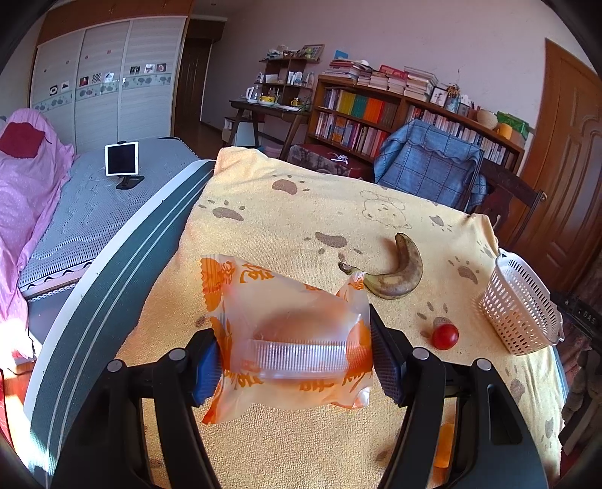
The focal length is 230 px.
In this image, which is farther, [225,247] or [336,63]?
[336,63]

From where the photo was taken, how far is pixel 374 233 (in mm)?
340

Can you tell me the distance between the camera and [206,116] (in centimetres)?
413.1

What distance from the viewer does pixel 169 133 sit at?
2.697 meters

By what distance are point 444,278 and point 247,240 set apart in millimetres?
282

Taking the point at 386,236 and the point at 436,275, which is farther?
the point at 386,236

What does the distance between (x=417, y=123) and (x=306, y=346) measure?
137.6 cm

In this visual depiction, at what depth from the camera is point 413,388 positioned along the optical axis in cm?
6.2

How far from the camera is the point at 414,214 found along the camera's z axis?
1.384ft

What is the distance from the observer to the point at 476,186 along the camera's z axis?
88.8 centimetres

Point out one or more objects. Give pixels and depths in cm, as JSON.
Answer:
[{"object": "browning banana", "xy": [397, 275], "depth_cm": 24.3}, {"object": "yellow paw-print towel", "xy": [282, 225], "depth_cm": 31.0}, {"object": "orange-printed plastic snack packet", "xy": [285, 338], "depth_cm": 8.5}]

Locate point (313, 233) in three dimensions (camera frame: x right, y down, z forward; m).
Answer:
(0.020, -0.019, 0.306)

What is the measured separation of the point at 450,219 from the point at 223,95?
173.20 inches

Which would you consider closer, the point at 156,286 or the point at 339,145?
the point at 156,286

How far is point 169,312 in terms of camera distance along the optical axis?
0.169 meters

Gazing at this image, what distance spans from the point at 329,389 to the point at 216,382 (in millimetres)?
47

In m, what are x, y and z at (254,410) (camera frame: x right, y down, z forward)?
(-0.032, 0.116, 0.133)

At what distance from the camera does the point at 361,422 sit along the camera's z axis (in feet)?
0.451
